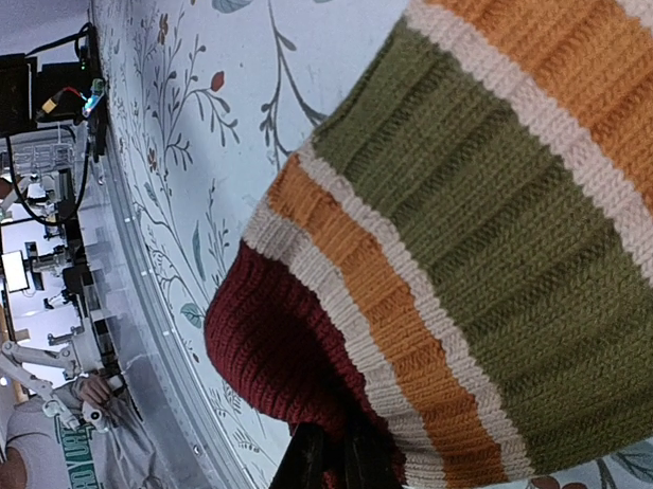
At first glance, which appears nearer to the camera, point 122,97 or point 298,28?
point 298,28

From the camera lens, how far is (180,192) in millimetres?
166

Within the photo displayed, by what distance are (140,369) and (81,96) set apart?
325 mm

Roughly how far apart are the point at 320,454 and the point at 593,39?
0.09m

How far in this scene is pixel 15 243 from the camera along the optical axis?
8.594 feet

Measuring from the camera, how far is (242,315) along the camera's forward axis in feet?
0.30

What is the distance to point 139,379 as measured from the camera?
16.49 inches

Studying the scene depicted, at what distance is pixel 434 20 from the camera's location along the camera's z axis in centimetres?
5.0

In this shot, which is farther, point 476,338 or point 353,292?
point 353,292

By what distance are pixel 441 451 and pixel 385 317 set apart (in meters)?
0.03

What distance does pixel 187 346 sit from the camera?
8.33 inches

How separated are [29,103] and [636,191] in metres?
0.45

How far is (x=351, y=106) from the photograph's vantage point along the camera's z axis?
69mm

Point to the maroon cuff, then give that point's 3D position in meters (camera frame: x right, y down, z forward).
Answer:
(275, 350), at (-0.013, 0.027, 0.089)

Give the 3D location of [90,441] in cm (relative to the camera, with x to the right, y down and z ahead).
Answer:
(-63.0, 52.6, 72.3)

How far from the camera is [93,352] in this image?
81.5 cm

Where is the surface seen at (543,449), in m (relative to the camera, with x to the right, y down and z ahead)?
(0.039, 0.038, 0.050)

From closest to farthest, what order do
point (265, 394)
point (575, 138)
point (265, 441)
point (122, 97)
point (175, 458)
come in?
point (575, 138), point (265, 394), point (265, 441), point (122, 97), point (175, 458)
